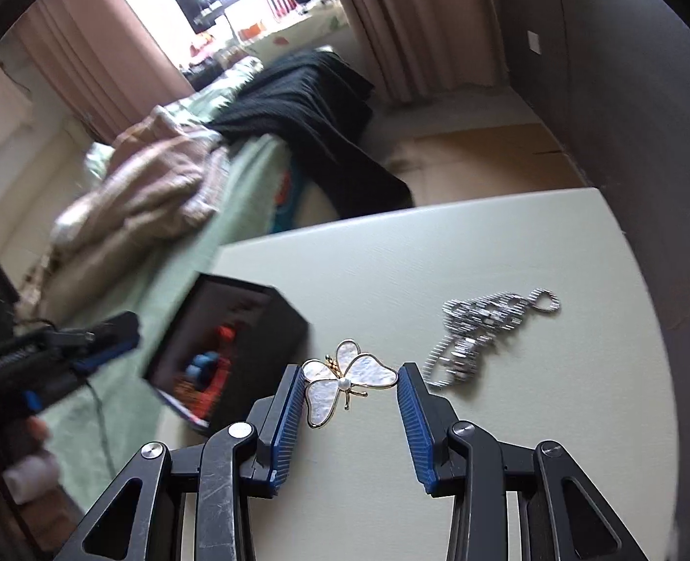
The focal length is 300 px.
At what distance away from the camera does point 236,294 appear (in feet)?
0.839

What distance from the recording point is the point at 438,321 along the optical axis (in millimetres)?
209

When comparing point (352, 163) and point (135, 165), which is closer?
point (135, 165)

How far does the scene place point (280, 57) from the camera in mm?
1240

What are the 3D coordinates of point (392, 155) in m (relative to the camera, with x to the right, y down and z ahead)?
(0.188, -0.502, 1.132)

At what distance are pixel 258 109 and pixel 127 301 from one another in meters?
0.498

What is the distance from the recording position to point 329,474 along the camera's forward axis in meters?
0.173

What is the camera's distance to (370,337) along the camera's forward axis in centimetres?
22.4

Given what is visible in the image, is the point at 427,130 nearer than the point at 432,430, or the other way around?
the point at 432,430

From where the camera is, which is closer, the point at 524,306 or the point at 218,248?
the point at 524,306

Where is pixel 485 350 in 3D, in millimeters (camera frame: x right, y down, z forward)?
(94, 46, 182)

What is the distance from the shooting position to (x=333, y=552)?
0.136 metres

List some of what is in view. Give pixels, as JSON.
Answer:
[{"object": "silver chain necklace", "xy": [487, 322]}, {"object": "white butterfly brooch", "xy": [349, 380]}]

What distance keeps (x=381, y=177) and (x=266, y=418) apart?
2.715 ft

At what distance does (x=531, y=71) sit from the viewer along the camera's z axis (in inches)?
32.98

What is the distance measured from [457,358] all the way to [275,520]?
17.4cm

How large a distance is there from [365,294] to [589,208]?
0.721ft

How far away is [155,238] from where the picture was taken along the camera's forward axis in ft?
1.441
